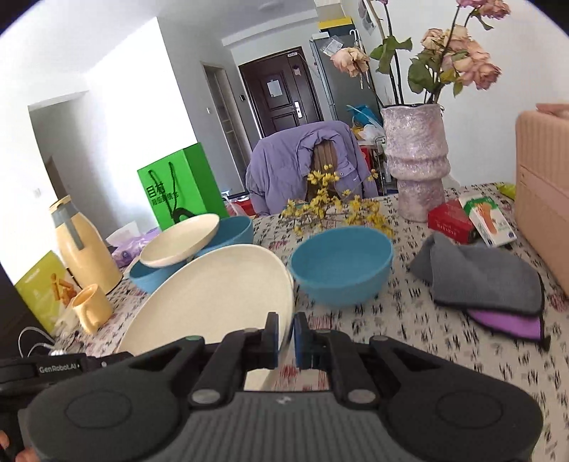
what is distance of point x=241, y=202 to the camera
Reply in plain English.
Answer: Roughly 161 centimeters.
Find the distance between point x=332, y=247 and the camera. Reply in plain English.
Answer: Depth: 42 centimeters.
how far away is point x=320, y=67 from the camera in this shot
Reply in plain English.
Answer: Roughly 235 centimeters.
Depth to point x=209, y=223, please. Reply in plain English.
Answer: Its depth is about 57 centimeters.
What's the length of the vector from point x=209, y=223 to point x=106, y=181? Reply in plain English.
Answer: approx 350 centimeters
